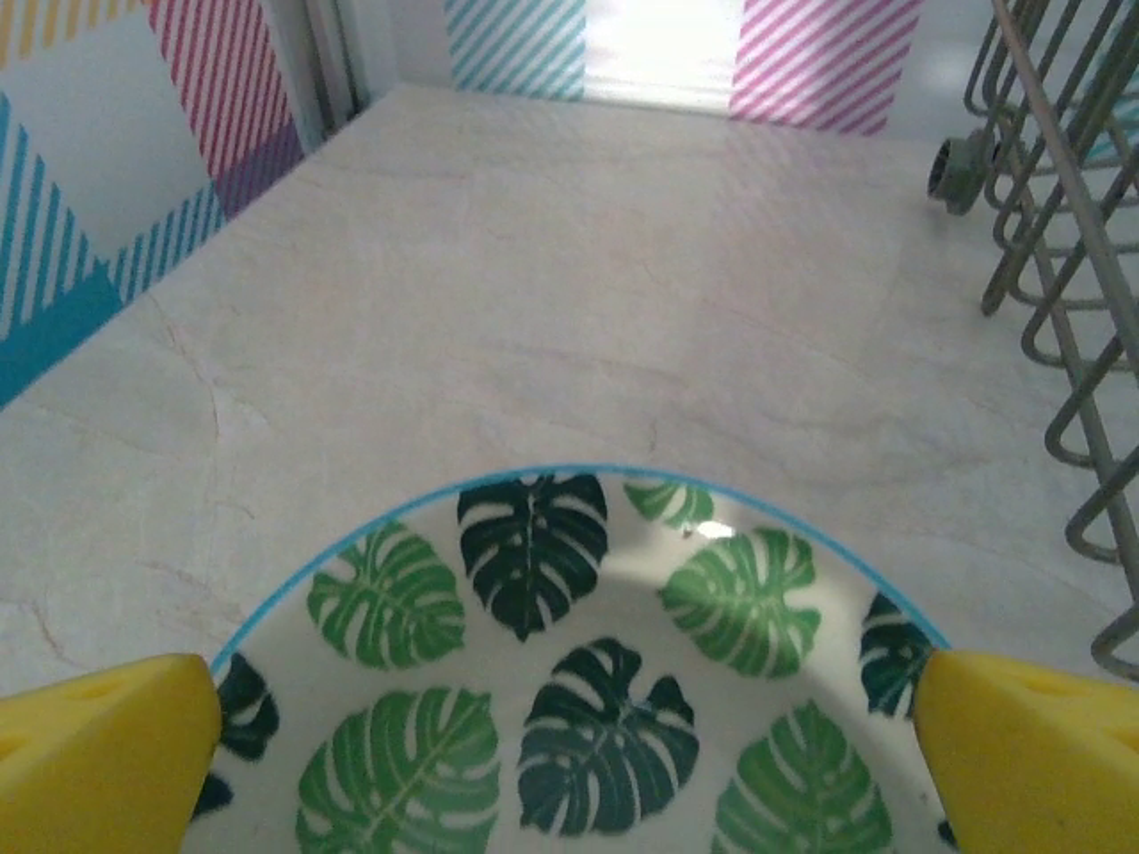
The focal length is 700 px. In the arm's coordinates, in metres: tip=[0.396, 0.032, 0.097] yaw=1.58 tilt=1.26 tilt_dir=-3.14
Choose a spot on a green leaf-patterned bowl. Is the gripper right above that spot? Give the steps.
Green leaf-patterned bowl: at (572, 657)
Going straight down, the gripper lands at: (559, 824)
Error right in the picture: about 0.002 m
Error up in the picture: about 0.028 m
Picture right, in the arm's axes = (cos(yaw), sin(yaw)) = (cos(1.58), sin(1.58)) = (-0.009, 1.000)
Picture up, in the arm's axes = (-sin(yaw), cos(yaw)) = (-1.000, -0.009)
Move = error right * picture right + error up * picture up = 0.002 * (-0.009, 1.000) + 0.028 * (-1.000, -0.009) = (-0.028, 0.002) m
New position = tip + move = (0.396, 0.032) + (-0.028, 0.002) = (0.368, 0.034) m
Distance to move = sqrt((-0.028)^2 + 0.002^2) = 0.028 m
Lined up (within 0.02 m)? 0.028 >= 0.02, so no
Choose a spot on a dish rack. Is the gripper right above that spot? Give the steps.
Dish rack: at (1058, 141)
Going straight down, the gripper lands at: (559, 824)
Error right in the picture: about 0.133 m
Error up in the picture: about 0.146 m
Picture right, in the arm's axes = (cos(yaw), sin(yaw)) = (cos(1.58), sin(1.58)) = (-0.009, 1.000)
Picture up, in the arm's axes = (-sin(yaw), cos(yaw)) = (-1.000, -0.009)
Move = error right * picture right + error up * picture up = 0.133 * (-0.009, 1.000) + 0.146 * (-1.000, -0.009) = (-0.147, 0.132) m
New position = tip + move = (0.396, 0.032) + (-0.147, 0.132) = (0.249, 0.164) m
Distance to move = sqrt((-0.147)^2 + 0.132^2) = 0.198 m
Lined up (within 0.02 m)? 0.198 >= 0.02, so no
